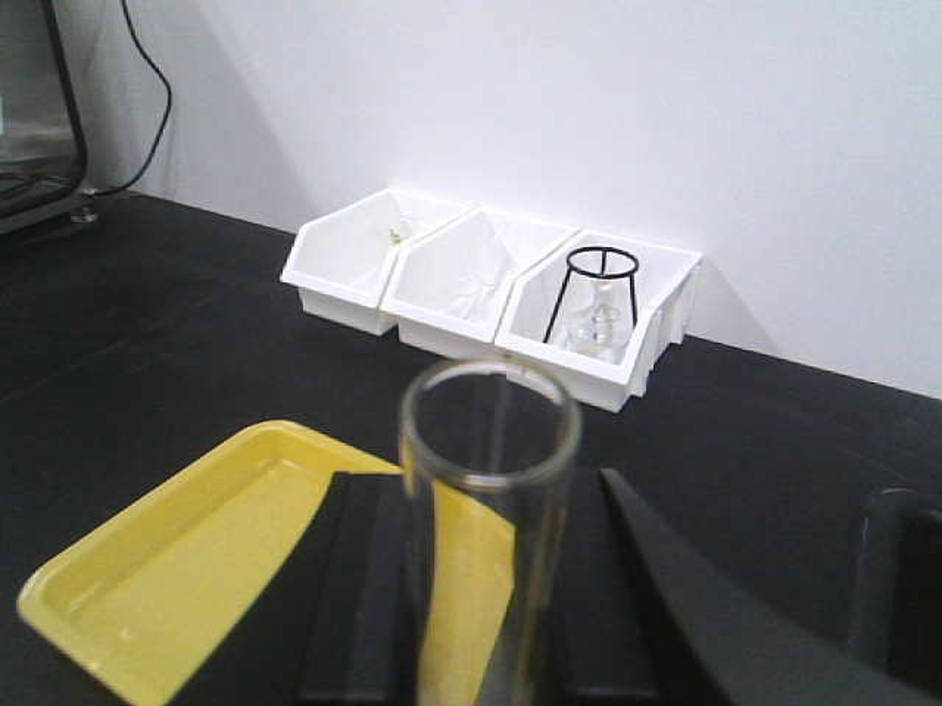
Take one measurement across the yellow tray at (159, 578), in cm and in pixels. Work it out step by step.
Real span ≈ 26.5 cm
Endpoints: (77, 661), (308, 430)
Span in the image = √((308 − 77)² + (661 − 430)²) = 327 px
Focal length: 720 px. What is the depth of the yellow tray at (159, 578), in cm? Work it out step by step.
Distance = focal length × real span / span in the image = 720 × 26.5 / 327 = 58.3 cm
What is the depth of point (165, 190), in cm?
136.6
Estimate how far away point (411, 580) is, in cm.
9.1
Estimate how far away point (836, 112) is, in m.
0.745
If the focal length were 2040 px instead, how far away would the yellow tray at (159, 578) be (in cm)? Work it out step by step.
Distance = focal length × real span / span in the image = 2040 × 26.5 / 327 = 165.3 cm
